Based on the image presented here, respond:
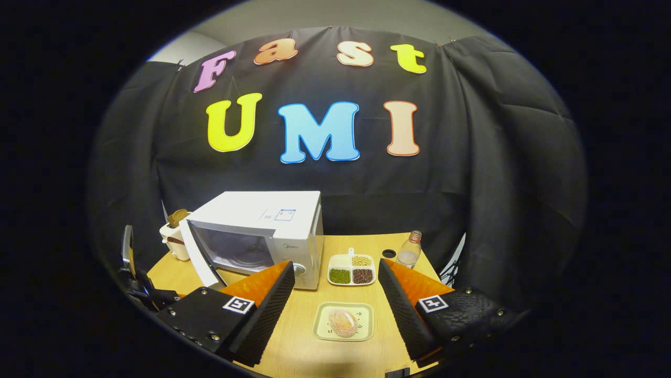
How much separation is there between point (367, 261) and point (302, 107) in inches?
29.25

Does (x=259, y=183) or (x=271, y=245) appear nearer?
(x=271, y=245)

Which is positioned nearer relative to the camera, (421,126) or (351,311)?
(351,311)

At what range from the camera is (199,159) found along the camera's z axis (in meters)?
0.622

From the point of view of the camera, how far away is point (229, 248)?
0.518 m

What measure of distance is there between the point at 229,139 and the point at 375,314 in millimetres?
931

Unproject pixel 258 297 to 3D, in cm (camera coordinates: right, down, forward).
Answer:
(-4.9, 7.5, 7.6)

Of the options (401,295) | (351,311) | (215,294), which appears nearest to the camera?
(215,294)

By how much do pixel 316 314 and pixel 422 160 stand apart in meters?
0.791

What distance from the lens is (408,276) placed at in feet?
0.343

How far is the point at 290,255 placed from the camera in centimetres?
35.5

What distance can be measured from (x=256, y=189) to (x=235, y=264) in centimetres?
40.0

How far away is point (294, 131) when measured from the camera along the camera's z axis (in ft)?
2.143

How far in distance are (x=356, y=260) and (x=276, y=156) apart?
0.575 meters

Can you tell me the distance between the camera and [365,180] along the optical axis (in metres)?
0.723

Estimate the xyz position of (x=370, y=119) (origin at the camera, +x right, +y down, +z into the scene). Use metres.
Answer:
(0.149, -0.355, 0.648)

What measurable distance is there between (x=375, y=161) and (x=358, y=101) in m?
0.315

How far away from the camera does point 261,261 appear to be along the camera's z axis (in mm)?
482

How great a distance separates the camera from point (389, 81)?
0.589 meters

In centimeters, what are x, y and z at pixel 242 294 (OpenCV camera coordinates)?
(-6.1, 7.5, 7.6)

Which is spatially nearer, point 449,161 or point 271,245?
point 271,245

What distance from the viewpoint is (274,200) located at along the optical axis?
519 millimetres

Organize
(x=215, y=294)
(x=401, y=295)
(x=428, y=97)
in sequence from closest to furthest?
(x=215, y=294)
(x=401, y=295)
(x=428, y=97)
